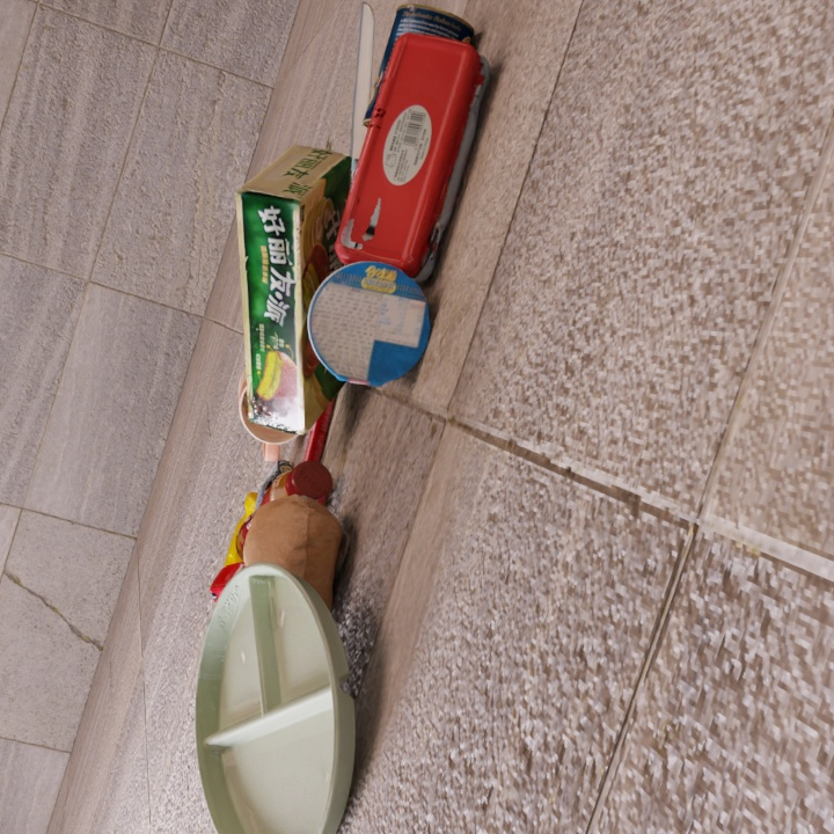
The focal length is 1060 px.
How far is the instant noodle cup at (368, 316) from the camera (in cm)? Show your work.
Edge pixels: (368, 261), (368, 386)
True size ≈ 10.5 cm
Apparent size = 386 - 261 = 125 px
Distance = focal length × true size / apparent size = 1060 × 10.5 / 125 = 89.0 cm
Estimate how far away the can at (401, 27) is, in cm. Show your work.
Edge pixels: (364, 116), (475, 31)
True size ≈ 12.8 cm
Apparent size = √((475 - 364)² + (116 - 31)²) = 140 px
Distance = focal length × true size / apparent size = 1060 × 12.8 / 140 = 96.9 cm
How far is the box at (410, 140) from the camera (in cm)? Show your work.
Edge pixels: (448, 38), (383, 262)
True size ≈ 19.6 cm
Apparent size = √((448 - 383)² + (262 - 38)²) = 233 px
Distance = focal length × true size / apparent size = 1060 × 19.6 / 233 = 89.2 cm
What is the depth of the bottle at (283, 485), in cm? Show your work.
Edge pixels: (236, 539), (333, 478)
True size ≈ 11.2 cm
Apparent size = √((333 - 236)² + (539 - 478)²) = 115 px
Distance = focal length × true size / apparent size = 1060 × 11.2 / 115 = 103.2 cm
